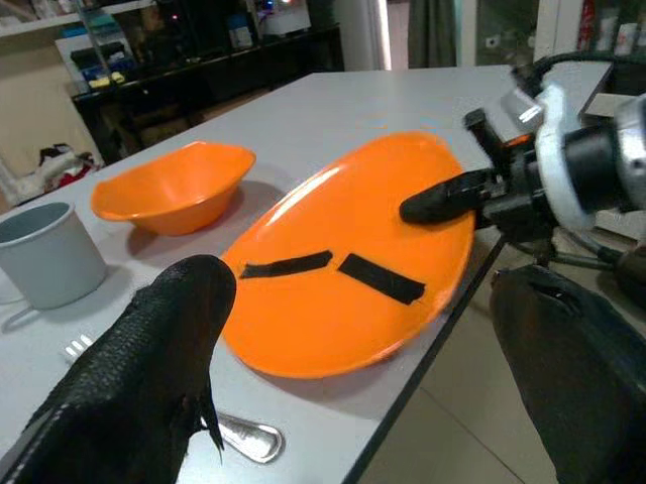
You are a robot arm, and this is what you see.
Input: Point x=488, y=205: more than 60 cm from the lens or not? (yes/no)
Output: no
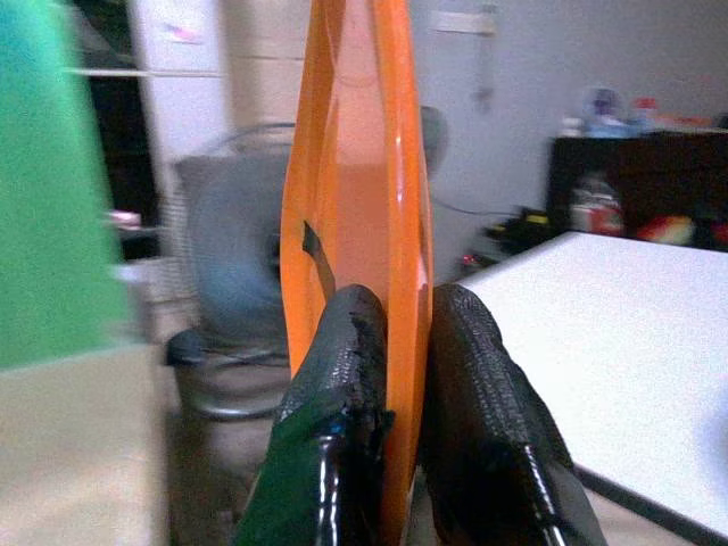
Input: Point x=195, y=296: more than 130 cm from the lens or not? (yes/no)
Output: no
